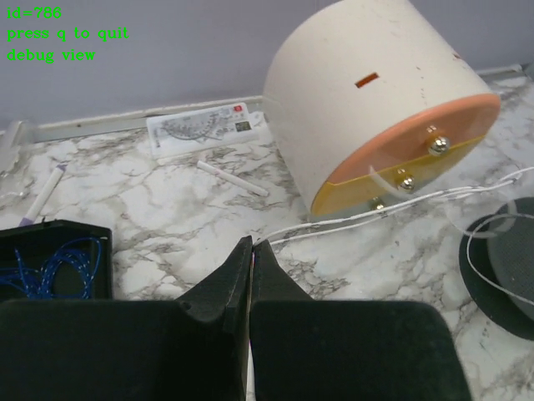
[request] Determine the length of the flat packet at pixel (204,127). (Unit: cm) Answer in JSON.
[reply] {"estimate_cm": 17.3}
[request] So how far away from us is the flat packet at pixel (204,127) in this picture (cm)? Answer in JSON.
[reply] {"estimate_cm": 56.1}
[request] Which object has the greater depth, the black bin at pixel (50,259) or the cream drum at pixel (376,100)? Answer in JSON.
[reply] {"estimate": "black bin"}
